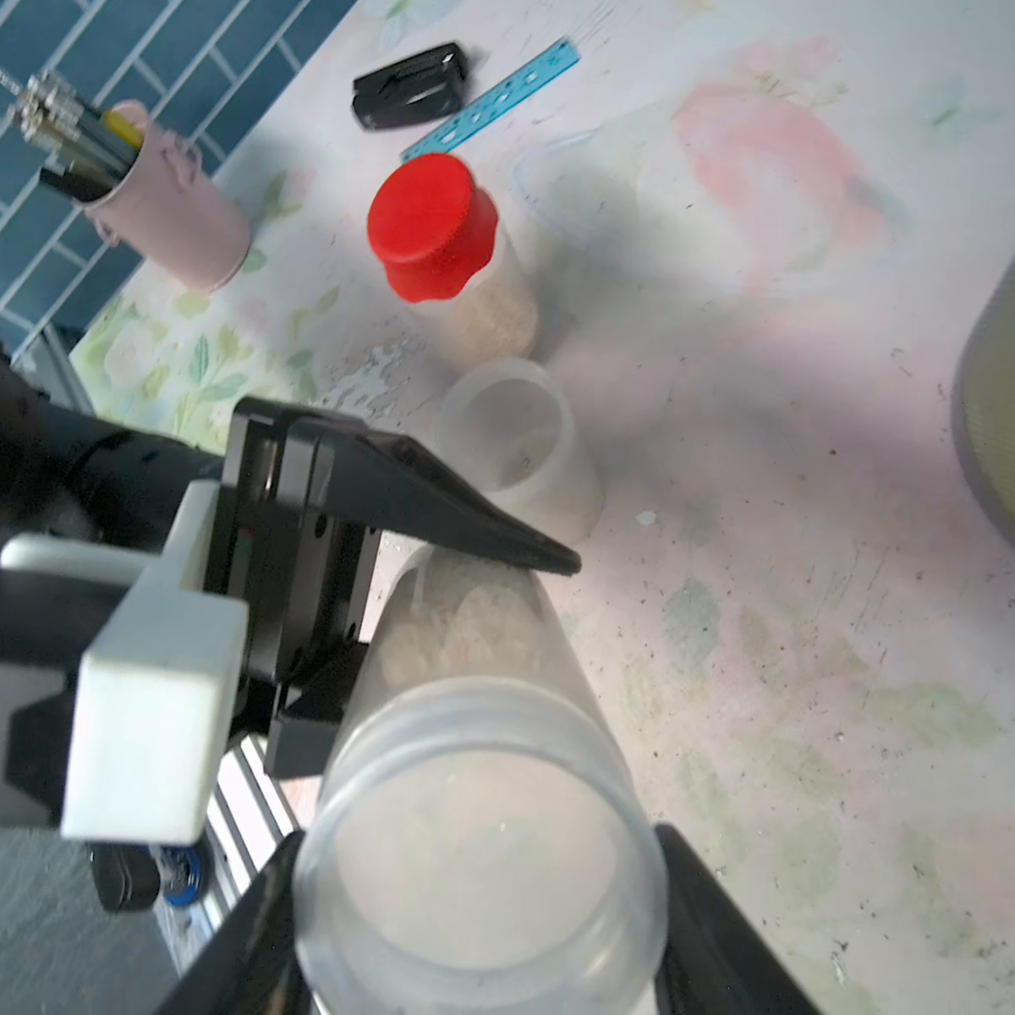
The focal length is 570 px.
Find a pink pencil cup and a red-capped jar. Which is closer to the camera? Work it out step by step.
Pink pencil cup: pixel (167, 209), depth ~ 48.3 cm
Red-capped jar: pixel (437, 238), depth ~ 30.0 cm
Depths: 30.0 < 48.3
Closer to the camera: red-capped jar
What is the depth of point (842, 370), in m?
0.334
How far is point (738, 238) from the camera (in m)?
0.375
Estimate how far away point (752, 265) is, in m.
0.367
